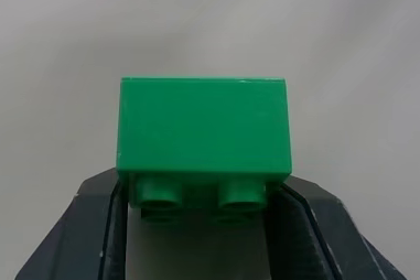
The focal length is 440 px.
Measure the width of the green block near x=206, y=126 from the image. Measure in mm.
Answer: about 33 mm
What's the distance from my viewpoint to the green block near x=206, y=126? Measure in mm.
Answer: about 84 mm
